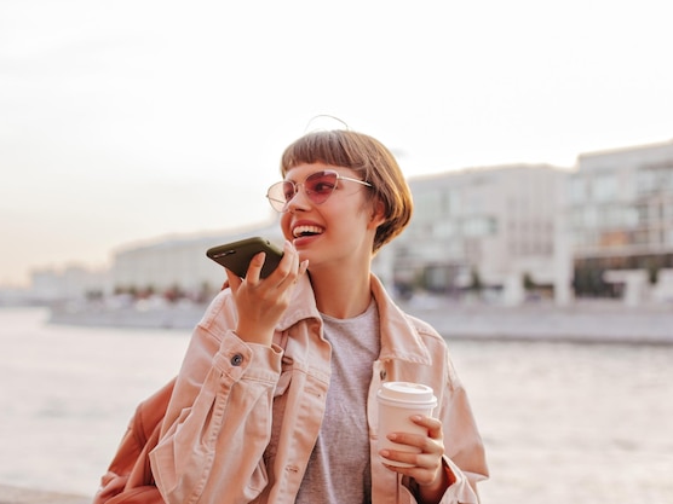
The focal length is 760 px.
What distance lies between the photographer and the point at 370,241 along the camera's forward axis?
181 cm

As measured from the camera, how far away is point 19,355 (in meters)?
24.9

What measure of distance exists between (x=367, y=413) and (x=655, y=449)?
28.4ft

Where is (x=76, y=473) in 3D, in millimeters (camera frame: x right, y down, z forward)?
(-2646, 2257, 7713)

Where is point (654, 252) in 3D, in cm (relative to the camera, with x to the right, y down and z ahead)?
(2132, 0, 5118)

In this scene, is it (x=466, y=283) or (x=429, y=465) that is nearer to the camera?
(x=429, y=465)

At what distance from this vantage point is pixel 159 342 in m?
33.6

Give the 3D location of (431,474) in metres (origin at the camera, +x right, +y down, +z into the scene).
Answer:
(0.18, 0.43, 1.46)

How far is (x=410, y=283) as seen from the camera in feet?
222

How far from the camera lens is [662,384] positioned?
51.5 ft

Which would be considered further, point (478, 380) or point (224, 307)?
point (478, 380)

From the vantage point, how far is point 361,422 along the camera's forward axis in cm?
162

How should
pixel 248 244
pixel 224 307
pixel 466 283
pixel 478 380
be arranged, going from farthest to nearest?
pixel 466 283, pixel 478 380, pixel 224 307, pixel 248 244

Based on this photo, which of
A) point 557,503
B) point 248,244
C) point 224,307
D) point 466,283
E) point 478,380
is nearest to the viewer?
point 248,244

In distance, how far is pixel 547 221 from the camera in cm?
7057

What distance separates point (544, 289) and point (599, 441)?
51.4m

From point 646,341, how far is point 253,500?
3197cm

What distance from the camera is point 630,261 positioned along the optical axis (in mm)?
52383

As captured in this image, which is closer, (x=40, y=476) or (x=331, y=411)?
(x=331, y=411)

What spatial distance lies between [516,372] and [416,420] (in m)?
17.3

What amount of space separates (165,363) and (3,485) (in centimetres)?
1867

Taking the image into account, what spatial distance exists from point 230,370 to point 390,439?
1.06ft

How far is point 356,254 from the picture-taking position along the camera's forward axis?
1735 mm
